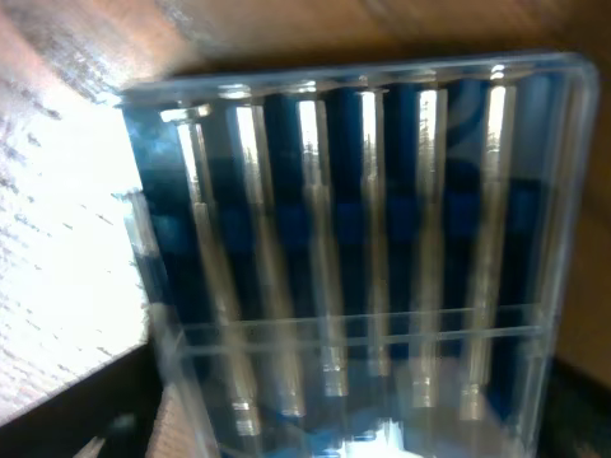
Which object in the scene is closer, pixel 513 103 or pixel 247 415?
pixel 513 103

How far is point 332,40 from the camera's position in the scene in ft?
0.22

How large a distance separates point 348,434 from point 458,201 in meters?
0.06

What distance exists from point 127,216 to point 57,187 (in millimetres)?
14

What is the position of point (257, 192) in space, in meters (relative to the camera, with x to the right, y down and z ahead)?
(-0.008, -0.006, 0.071)

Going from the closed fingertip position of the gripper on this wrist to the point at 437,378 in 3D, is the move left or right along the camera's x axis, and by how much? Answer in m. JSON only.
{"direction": "right", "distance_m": 0.021}

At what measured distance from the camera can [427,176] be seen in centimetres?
6.8

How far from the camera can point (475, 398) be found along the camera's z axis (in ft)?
0.28

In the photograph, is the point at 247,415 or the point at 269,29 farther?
the point at 247,415

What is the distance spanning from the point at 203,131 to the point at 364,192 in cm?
2.8

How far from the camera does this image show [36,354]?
0.10 m

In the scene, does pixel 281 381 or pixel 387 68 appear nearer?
pixel 387 68

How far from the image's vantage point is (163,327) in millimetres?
82

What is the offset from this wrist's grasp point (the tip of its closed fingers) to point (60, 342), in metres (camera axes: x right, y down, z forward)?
(-0.063, -0.008, 0.004)

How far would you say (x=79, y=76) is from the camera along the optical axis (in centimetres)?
7.3

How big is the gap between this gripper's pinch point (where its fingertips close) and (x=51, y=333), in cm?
6.5

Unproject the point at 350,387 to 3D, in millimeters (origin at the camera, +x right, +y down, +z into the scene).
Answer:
(10, 33, 86)

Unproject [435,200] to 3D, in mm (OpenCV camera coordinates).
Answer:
(22, -5, 69)

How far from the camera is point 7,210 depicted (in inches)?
3.36

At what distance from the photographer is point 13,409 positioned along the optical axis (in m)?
0.11

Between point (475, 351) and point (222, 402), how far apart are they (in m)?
0.05

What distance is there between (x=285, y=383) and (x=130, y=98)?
6.2 centimetres

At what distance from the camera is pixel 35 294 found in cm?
9.4
